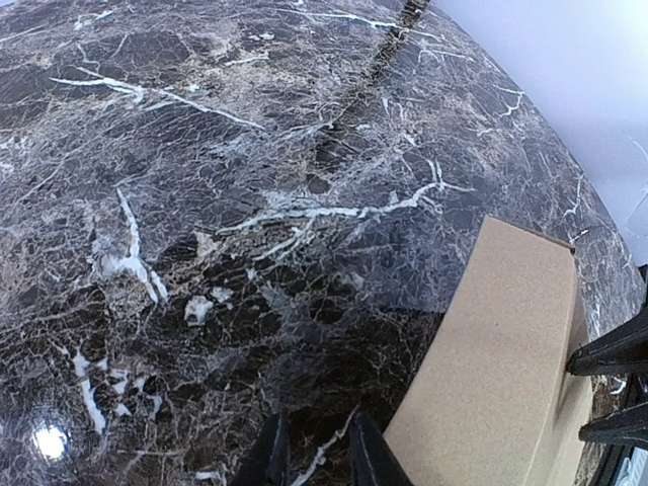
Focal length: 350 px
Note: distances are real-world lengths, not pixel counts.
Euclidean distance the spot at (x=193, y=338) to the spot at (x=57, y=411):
8.0 cm.
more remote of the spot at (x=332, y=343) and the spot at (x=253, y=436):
The spot at (x=332, y=343).
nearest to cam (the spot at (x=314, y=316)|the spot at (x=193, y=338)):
The spot at (x=193, y=338).
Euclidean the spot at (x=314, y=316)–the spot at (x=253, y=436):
7.2 cm.
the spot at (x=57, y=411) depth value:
11.7 cm.
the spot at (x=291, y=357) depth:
17.3 cm.
